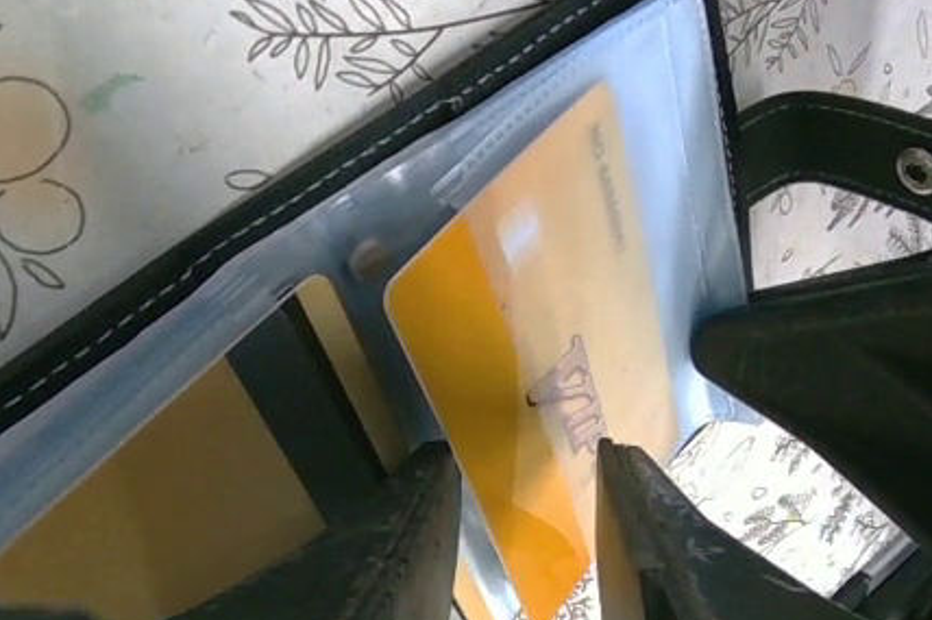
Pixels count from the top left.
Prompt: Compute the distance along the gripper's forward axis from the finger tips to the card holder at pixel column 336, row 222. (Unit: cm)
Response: 1.2 centimeters

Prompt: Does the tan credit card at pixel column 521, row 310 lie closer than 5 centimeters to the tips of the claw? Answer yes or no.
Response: yes

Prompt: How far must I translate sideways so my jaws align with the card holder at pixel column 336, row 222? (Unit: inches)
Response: left 1.0 inches

